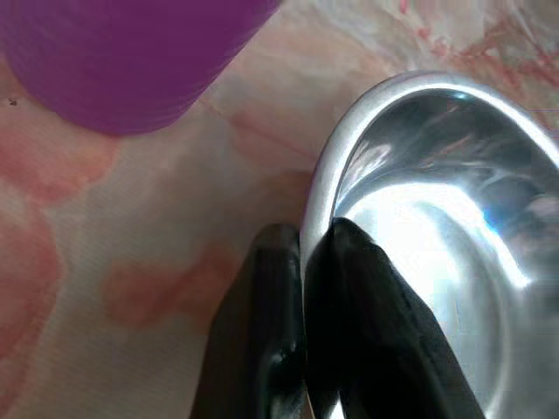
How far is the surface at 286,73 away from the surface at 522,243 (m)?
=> 0.136 m
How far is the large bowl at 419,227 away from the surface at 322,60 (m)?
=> 0.097 m
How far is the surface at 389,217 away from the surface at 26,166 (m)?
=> 0.136 m
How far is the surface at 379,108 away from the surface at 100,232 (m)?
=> 0.093 m
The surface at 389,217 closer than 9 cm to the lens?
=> no
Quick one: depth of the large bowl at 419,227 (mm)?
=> 163 mm
